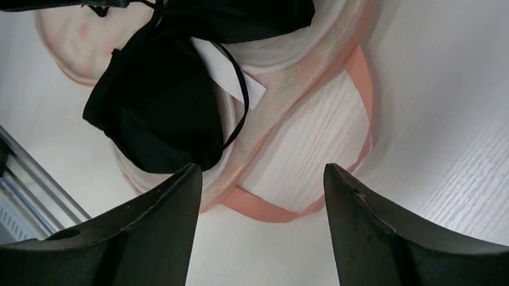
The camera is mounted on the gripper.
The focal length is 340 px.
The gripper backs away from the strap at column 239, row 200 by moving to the right.
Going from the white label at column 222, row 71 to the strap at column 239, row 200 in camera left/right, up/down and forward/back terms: 1 centimetre right, 11 centimetres down and 3 centimetres forward.
